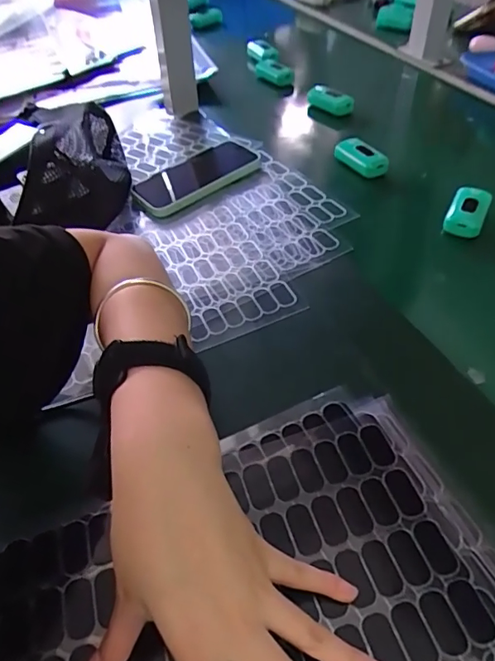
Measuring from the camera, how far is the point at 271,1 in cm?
116.9

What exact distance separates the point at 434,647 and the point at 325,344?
0.722 ft

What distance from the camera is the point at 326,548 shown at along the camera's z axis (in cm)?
29.5

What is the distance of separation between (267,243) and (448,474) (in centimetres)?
27.5

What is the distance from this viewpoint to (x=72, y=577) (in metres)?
0.292

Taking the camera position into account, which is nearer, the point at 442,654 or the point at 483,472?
the point at 442,654

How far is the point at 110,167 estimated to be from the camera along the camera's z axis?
1.846 feet

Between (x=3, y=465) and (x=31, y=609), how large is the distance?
105 mm

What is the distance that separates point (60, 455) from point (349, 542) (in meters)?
0.206

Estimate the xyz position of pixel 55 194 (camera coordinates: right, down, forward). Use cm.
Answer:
(-19.1, -13.5, 50.2)

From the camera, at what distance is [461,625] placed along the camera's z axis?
0.264 m

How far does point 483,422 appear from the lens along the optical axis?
34.4 centimetres

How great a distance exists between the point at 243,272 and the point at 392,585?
291 mm

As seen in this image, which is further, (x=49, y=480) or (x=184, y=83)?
(x=184, y=83)

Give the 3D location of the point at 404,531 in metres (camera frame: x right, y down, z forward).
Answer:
(0.092, 0.118, 0.297)

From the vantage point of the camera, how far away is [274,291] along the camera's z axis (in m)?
0.458

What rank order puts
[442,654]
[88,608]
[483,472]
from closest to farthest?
[442,654]
[88,608]
[483,472]

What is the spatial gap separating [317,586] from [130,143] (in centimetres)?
56.8

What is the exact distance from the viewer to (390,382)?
38.1cm

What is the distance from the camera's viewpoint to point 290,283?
1.518 ft

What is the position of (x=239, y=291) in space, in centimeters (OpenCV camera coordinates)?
(-0.7, -3.5, 46.2)

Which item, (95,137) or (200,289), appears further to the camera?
(95,137)

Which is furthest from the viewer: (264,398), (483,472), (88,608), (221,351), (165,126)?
(165,126)
